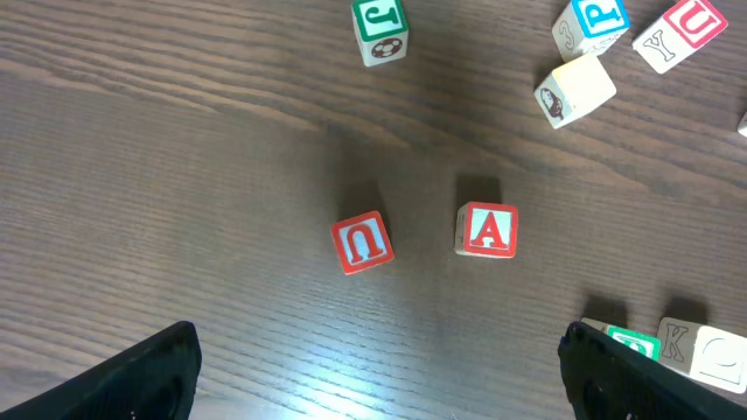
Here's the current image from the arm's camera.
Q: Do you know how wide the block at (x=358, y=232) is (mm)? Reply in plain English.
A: 31 mm
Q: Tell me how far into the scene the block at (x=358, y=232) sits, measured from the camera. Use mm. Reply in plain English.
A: 217 mm from the camera.
